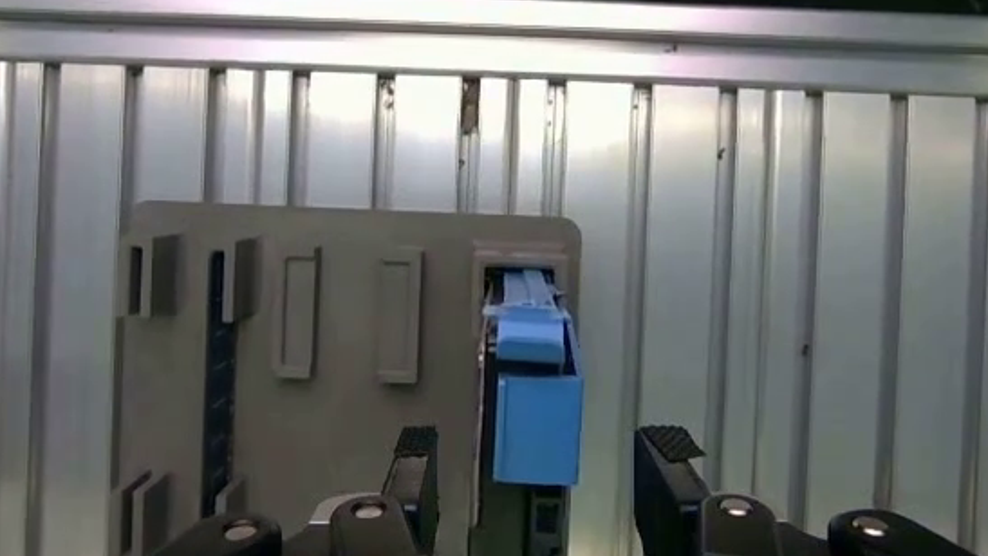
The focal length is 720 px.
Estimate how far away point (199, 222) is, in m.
0.33
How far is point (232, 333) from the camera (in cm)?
32.1
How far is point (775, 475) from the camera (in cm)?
33.1
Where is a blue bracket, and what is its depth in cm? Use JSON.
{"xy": [537, 351], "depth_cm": 17.3}
